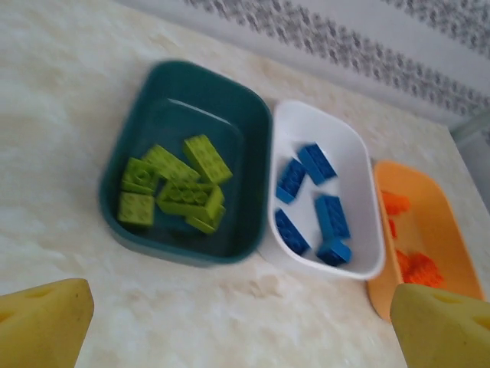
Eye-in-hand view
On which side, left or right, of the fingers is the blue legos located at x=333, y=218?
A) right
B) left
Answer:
A)
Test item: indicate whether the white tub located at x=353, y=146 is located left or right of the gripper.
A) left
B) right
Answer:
B)
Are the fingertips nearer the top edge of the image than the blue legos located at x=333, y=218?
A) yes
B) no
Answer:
B)
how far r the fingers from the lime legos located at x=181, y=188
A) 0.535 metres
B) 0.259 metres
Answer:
B)
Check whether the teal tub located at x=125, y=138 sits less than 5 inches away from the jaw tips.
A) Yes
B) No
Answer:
B)
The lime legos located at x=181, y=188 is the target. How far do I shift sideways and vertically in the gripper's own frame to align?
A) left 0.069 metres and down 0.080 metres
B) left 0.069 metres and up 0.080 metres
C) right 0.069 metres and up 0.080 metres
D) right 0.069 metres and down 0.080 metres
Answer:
A)
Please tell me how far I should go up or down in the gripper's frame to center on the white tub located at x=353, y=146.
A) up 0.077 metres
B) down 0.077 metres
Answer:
B)
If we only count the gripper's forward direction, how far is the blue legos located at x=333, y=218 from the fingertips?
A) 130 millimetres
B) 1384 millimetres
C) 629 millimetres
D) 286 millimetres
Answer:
D)
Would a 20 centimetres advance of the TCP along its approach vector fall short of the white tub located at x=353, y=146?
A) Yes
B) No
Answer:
A)
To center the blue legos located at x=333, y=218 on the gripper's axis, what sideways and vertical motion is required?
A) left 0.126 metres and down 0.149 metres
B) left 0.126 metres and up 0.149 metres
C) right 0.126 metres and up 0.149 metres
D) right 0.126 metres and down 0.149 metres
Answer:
D)
